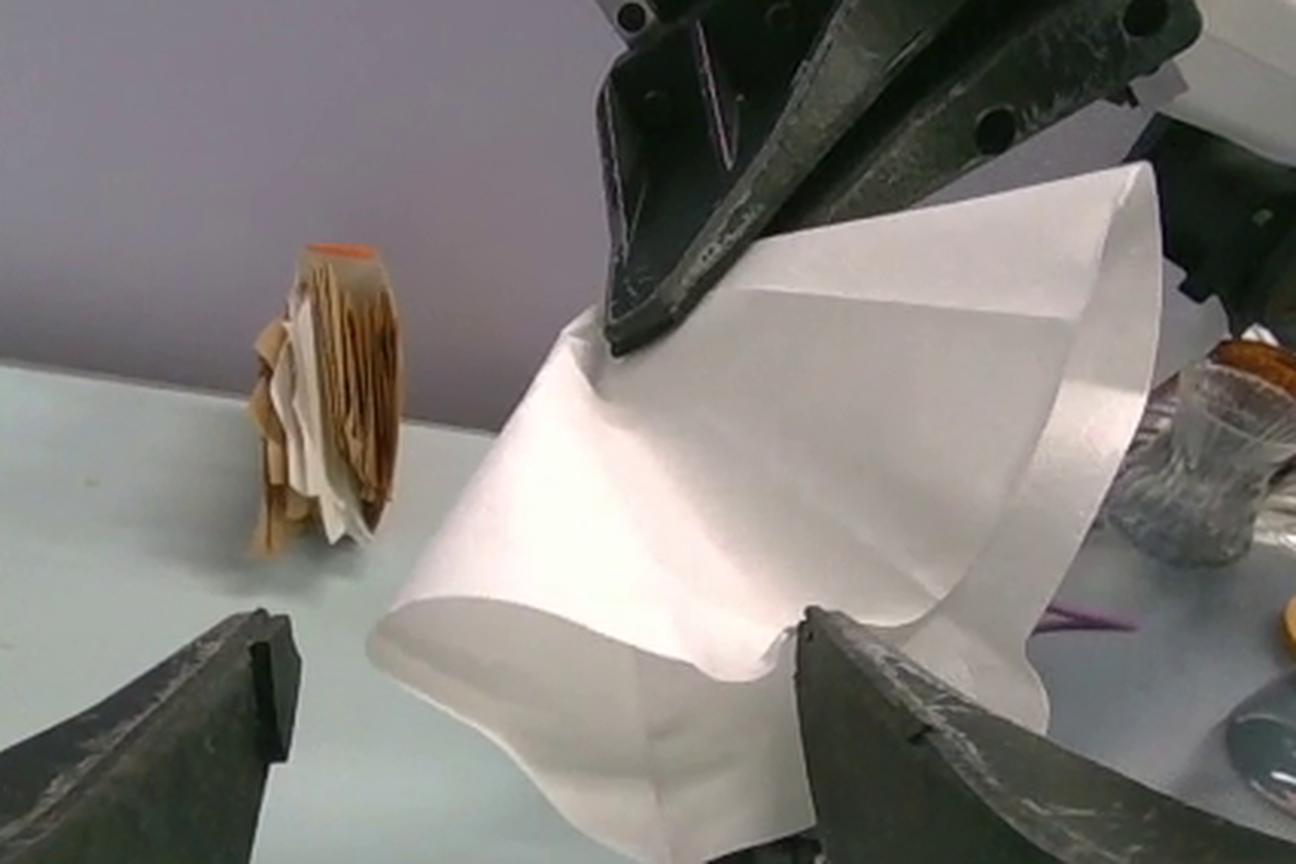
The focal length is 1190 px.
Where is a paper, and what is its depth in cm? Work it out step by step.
Location: (880, 433)
Endpoints: (416, 688), (1148, 382)
Size in pixels = sqrt((1148 - 416)^2 + (688 - 382)^2) = 793 px
True size: about 10.5 cm
Distance = focal length * true size / size in pixels = 1190 * 10.5 / 793 = 15.8 cm
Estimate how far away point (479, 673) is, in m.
0.159
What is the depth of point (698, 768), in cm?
15.9
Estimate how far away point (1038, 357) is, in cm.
15.4
